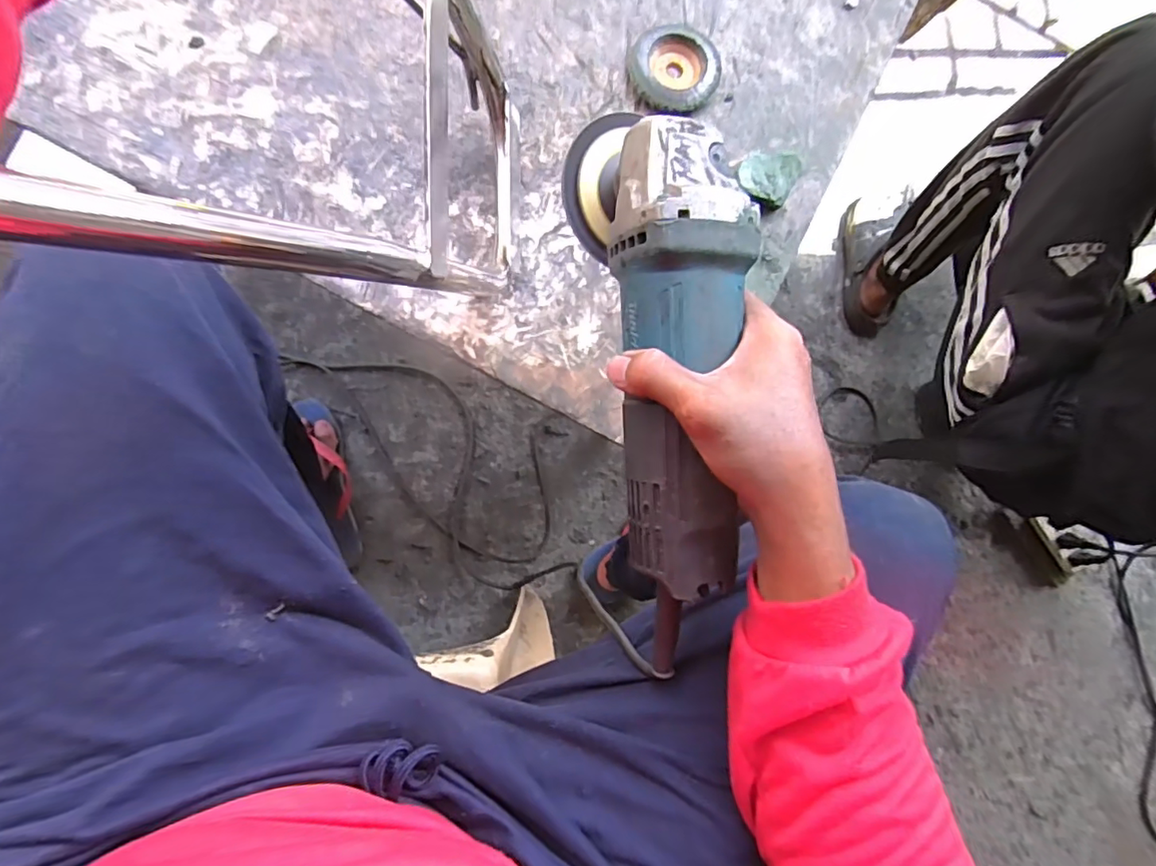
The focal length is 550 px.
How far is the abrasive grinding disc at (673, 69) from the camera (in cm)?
50.9
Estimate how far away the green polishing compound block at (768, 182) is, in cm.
49.9
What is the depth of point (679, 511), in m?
0.257
